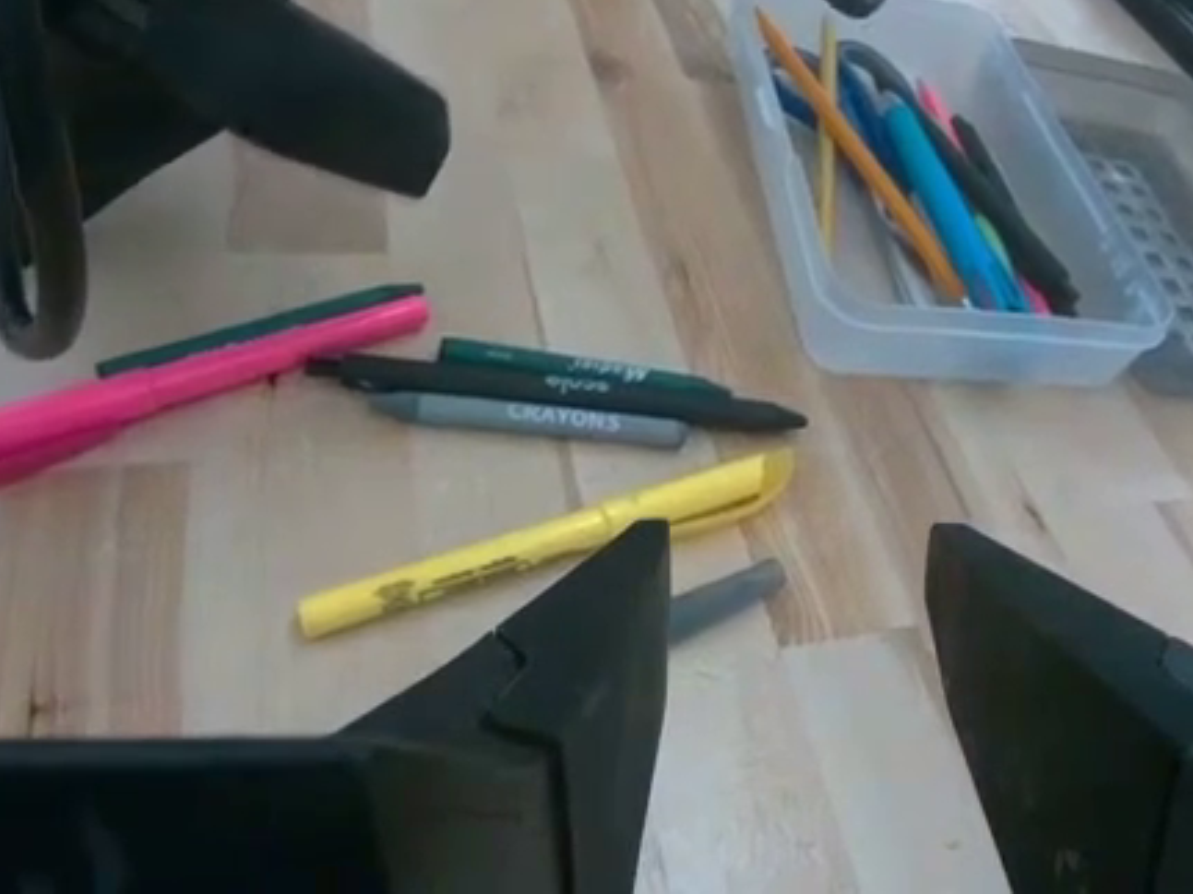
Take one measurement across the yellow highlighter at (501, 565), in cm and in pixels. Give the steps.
Physical span ~ 13.4 cm
Endpoints: (300, 629), (791, 474)
Apparent span = sqrt((791 - 300)**2 + (629 - 474)**2) = 515 px
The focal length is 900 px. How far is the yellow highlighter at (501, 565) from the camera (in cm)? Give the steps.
Distance from the camera = focal length * physical span / apparent span = 900 * 13.4 / 515 = 23.4 cm
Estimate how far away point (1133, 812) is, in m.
0.06
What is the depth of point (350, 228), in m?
0.29
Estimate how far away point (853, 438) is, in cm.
29.0
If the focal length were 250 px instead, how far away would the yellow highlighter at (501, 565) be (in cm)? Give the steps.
Distance from the camera = focal length * physical span / apparent span = 250 * 13.4 / 515 = 6.5 cm
